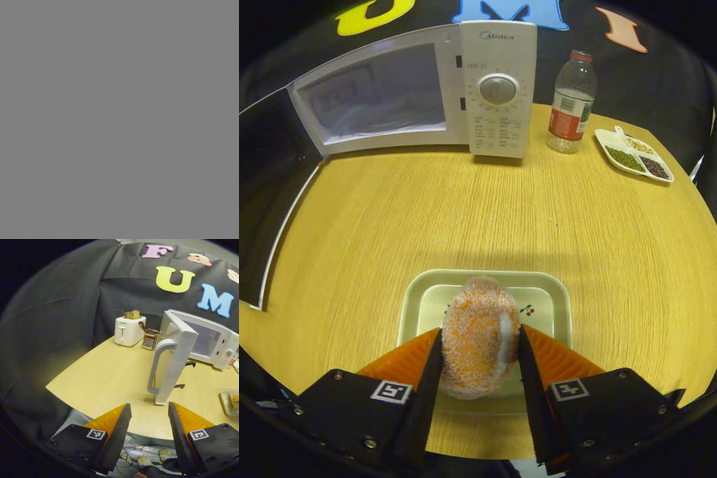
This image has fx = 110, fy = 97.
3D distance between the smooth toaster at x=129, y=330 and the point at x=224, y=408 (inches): 24.9
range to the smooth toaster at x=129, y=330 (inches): 22.0
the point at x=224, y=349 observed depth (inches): 13.5
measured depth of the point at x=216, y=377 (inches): 14.6
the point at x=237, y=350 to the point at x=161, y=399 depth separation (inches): 2.5
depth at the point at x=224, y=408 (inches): 8.3
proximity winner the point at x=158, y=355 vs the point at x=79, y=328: point at x=158, y=355
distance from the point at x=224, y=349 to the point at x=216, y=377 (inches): 7.2
